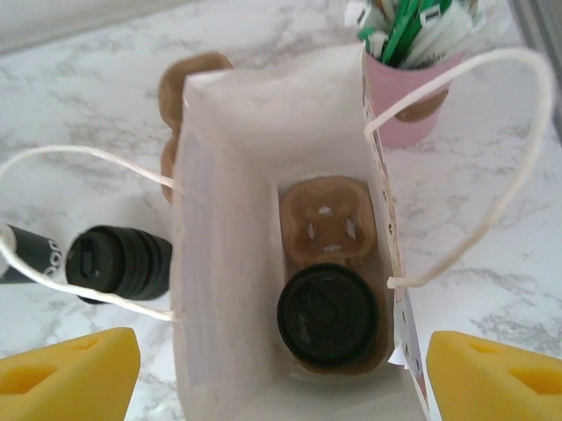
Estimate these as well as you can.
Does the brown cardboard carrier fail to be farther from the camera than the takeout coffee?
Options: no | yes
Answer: no
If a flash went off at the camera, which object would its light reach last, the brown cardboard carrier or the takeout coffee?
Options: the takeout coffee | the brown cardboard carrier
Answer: the brown cardboard carrier
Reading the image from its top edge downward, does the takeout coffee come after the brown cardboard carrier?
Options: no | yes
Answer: yes
